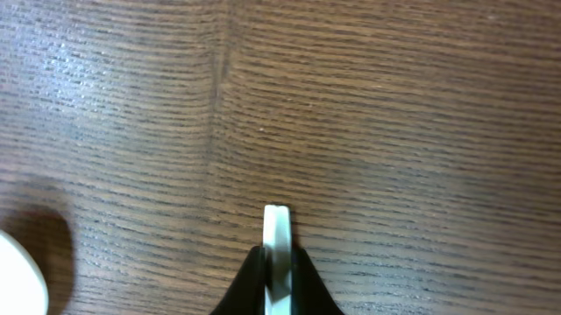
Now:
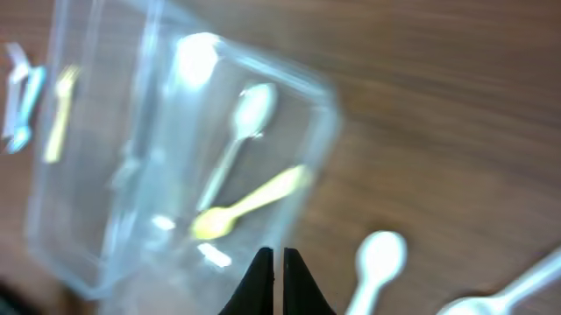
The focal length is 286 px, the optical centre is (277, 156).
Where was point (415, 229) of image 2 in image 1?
[65, 192]
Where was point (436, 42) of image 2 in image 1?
out of view
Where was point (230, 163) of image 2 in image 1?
out of view
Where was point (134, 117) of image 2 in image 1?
out of view
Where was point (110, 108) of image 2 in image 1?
out of view
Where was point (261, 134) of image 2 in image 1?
out of view
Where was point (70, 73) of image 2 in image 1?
out of view
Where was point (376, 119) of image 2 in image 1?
out of view
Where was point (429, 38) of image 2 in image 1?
out of view
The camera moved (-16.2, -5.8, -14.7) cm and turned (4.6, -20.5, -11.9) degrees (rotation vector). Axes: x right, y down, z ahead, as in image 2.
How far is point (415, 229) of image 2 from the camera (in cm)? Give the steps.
Same point in image 1: (65, 192)
Lens distortion: small
With the camera's turn undone = (65, 192) rotated by (-4.6, 20.5, 11.9) degrees = (189, 180)
Disparity in x = 189 − 415 = -226 px
Pixels from centre = 189 − 277 = -88 px
Depth = (focal length × move right − pixels from centre × move ahead) ÷ disparity = (286 × (-16.2) − (-88) × (-14.7)) ÷ (-226) = (-4633.2 − 1293.6) ÷ (-226) = -5926.8 ÷ (-226) = 26.2 cm
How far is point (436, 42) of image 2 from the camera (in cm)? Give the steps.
Same point in image 1: out of view, so can't triangulate
Depth by eye ≈ 24.5 cm
